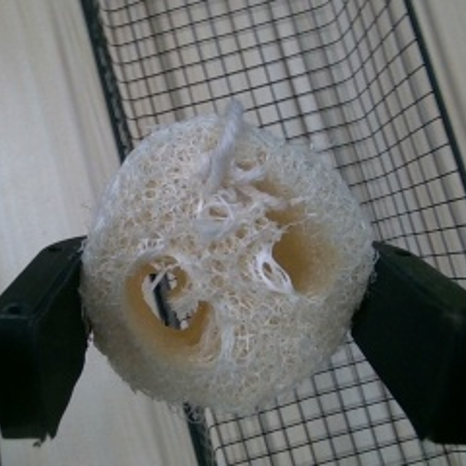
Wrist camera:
Input: need width of the pale round loofah sponge @ (230, 216)
Answer in meters. Tell me briefly.
Output: The real width of the pale round loofah sponge @ (230, 216) is roughly 0.050 meters.
Input: Give me the depth of the pale round loofah sponge @ (230, 216). Answer in meters. Tell me briefly.
Output: From the viewpoint of this photo, the pale round loofah sponge @ (230, 216) is 0.070 meters away.
